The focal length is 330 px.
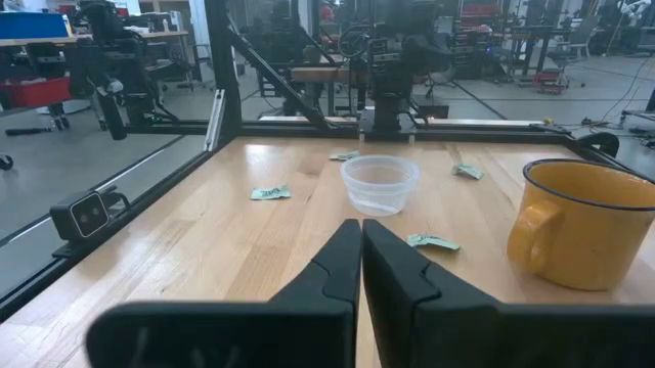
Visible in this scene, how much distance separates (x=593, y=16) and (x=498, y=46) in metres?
1.22

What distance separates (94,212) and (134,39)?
0.48m

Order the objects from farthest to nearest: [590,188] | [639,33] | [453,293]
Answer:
[639,33]
[590,188]
[453,293]

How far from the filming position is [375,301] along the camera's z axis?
3.29 inches

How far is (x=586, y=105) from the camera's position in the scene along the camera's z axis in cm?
411.3

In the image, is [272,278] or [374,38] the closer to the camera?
[272,278]

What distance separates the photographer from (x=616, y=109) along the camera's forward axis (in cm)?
389.8

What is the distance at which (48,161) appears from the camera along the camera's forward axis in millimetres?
3035

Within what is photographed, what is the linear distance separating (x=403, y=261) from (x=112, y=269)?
0.38 metres

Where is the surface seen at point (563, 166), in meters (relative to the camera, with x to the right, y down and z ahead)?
(0.256, -0.020, 0.357)

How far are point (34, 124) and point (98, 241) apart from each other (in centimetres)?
503.9

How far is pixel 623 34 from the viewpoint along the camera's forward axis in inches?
175.24

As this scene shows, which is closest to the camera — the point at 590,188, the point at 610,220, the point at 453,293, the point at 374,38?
the point at 453,293

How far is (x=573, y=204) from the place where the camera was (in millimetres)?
281

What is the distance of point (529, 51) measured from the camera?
473.2cm

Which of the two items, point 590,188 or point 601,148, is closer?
point 590,188

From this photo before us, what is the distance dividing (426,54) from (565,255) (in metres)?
0.34

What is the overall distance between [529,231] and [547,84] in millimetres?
5745

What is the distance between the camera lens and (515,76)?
4.88 meters

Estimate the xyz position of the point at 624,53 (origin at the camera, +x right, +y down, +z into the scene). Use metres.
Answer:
(4.063, -1.780, 4.496)

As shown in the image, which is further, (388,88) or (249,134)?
(249,134)

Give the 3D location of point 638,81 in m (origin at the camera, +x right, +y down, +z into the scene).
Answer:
(4.041, -1.337, 4.282)

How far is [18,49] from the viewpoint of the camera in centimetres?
294.8
